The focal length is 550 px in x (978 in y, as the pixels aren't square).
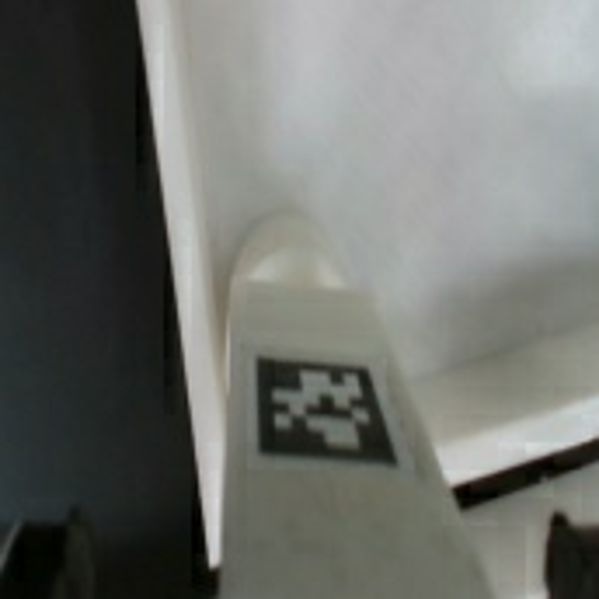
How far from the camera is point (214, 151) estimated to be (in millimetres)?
149

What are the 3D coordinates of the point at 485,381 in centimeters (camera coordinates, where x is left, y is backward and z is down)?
(-5.3, -16.0, 1.3)

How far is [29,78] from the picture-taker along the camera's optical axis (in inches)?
5.64

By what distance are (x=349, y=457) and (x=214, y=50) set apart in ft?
0.292

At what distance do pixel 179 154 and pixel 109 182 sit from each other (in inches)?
1.53

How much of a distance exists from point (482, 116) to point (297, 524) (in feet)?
0.369

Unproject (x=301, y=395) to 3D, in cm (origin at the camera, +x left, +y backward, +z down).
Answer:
(0.0, -8.8, 0.9)

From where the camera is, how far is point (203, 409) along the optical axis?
0.131 metres

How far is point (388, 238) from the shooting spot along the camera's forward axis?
0.158 metres

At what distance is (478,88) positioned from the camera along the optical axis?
15.5cm

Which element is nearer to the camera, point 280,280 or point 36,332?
point 280,280

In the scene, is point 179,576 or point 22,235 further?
point 179,576

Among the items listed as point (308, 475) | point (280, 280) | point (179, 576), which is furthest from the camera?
point (179, 576)

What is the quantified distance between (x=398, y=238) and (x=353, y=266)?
14 millimetres

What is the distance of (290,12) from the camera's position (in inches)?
5.76

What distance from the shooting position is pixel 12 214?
0.148 meters

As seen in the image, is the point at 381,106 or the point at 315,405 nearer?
the point at 315,405

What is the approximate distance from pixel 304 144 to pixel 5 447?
0.099m

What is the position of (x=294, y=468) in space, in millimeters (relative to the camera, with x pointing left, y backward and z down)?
(1, -74, 13)

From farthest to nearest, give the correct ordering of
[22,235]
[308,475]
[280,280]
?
[22,235] → [280,280] → [308,475]

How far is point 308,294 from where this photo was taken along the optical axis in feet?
0.377

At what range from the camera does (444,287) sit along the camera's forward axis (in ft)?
0.533

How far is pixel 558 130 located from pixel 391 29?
0.052 m
